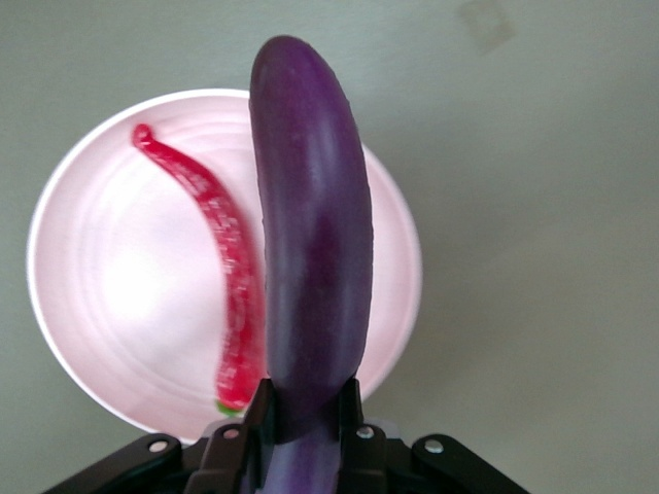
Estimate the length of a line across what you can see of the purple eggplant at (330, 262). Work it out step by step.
True size: about 3.7 cm
Opposite edges: (266, 266), (372, 260)
Size in pixels = sqrt((372 - 266)^2 + (266 - 260)^2) = 106 px
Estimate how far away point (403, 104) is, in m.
0.216
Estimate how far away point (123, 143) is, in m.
0.191
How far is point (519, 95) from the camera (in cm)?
22.1
